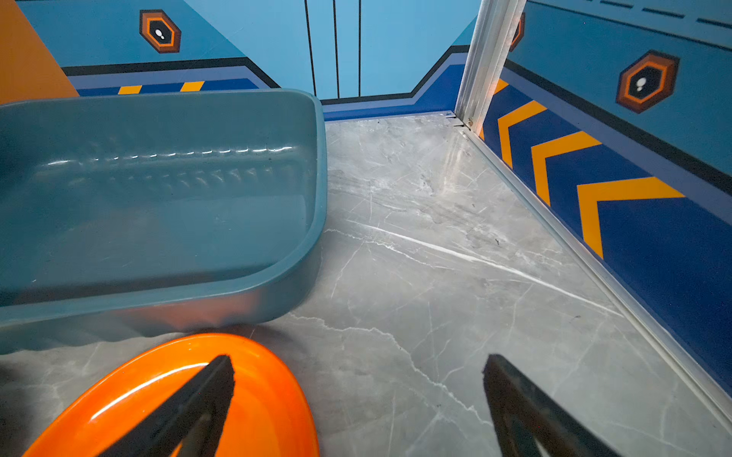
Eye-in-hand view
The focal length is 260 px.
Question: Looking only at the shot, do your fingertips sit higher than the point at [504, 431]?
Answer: Yep.

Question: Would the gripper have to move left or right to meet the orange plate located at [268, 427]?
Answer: From what I can see, left.

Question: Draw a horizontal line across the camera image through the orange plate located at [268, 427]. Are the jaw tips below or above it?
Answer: The jaw tips appear above the orange plate located at [268, 427] in the camera image.

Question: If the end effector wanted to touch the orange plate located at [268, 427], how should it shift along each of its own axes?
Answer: Shift 48 mm left, 73 mm down and 18 mm forward.

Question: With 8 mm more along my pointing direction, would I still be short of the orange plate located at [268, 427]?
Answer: yep

